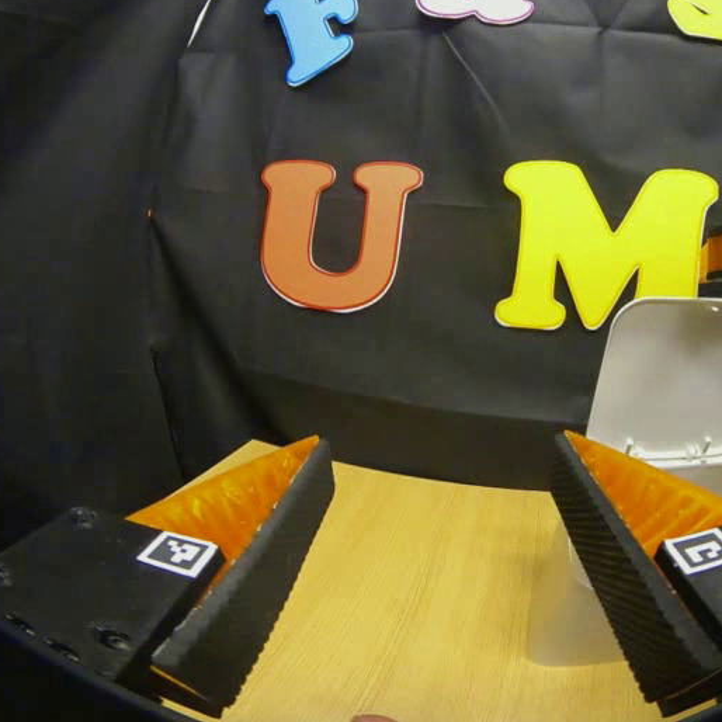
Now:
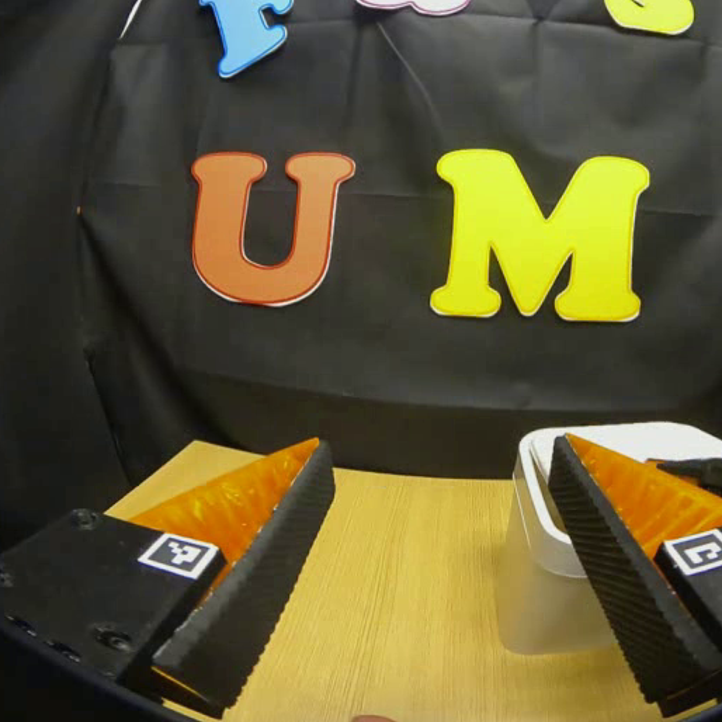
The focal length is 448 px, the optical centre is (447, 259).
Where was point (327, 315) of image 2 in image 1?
[393, 323]
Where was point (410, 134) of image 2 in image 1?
[478, 144]
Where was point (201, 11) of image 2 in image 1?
[267, 20]
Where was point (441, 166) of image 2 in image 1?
[509, 177]
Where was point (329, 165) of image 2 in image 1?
[397, 174]
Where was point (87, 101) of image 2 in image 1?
[155, 109]
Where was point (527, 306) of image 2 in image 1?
[592, 320]
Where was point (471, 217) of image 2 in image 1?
[537, 228]
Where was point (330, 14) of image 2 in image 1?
[395, 24]
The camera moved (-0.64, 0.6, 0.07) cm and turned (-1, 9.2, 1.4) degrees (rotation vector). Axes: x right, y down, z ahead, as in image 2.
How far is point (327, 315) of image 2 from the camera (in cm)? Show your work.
In image 1: (393, 323)
Lens distortion: too large to triangulate
Depth by eye ~ 65.6 cm
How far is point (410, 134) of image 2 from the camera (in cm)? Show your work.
In image 1: (478, 144)
Lens distortion: too large to triangulate
Depth by eye ~ 65.5 cm
